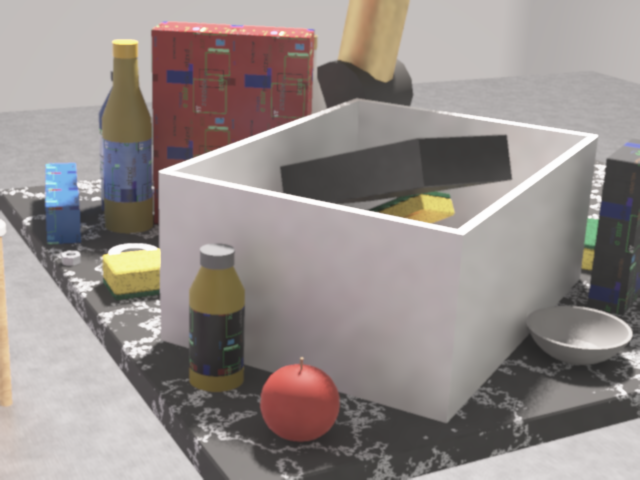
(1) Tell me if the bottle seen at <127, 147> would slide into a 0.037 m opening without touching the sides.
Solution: no
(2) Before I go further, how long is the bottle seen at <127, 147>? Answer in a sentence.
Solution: Lengthwise, the bottle seen at <127, 147> comes in at around 0.23 m.
